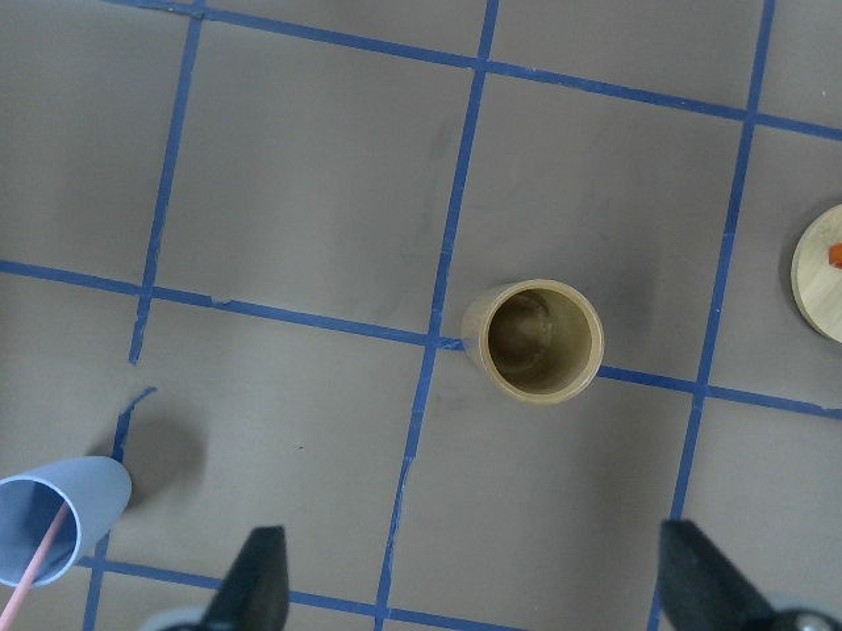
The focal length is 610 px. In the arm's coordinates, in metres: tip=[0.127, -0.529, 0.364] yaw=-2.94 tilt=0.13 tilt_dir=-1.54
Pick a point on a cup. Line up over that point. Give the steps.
Cup: at (100, 492)
Spot straight below the gripper: (431, 395)
Gap right in the image ≈ -0.252 m
Gap up in the image ≈ -0.062 m
Image right, in the arm's axes = (cos(yaw), sin(yaw)) = (cos(-2.94), sin(-2.94)) = (-0.980, -0.200)
Image up, in the arm's axes = (-sin(yaw), cos(yaw)) = (0.200, -0.980)
Move = gap right × image right + gap up × image up = -0.252 × (-0.980, -0.200) + (-0.062) × (0.200, -0.980) = (0.235, 0.111) m
New position = tip + move = (0.127, -0.529) + (0.235, 0.111) = (0.362, -0.418) m
Distance to move = √(0.235² + 0.111²) = 0.260 m
Lined up before moving (within 0.02 m)? 0.260 ≥ 0.02, so no
